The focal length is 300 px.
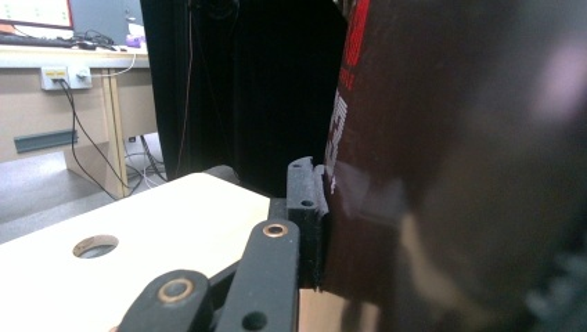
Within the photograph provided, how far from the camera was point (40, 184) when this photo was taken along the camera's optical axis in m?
1.604

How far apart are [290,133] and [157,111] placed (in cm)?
59.8

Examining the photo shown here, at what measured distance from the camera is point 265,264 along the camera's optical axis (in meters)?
0.064

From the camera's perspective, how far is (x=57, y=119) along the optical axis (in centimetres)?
121.3

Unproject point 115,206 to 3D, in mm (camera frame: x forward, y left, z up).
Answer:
(460, 274, -64)

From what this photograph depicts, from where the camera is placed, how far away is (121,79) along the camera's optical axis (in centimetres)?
138.7

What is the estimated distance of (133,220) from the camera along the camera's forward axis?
43.3 cm

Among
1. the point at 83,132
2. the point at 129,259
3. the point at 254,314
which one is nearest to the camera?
the point at 254,314

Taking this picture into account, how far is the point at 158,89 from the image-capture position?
4.248ft

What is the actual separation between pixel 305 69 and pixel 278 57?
0.147m

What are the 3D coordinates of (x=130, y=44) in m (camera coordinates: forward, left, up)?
(1.738, 0.949, 0.703)

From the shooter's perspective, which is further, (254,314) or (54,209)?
(54,209)

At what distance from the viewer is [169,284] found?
0.199ft

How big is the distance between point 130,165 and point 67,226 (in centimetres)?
157.9

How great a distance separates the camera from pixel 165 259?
36.6 cm

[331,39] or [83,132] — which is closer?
[331,39]

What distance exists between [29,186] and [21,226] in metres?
0.412

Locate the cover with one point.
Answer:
(443, 172)
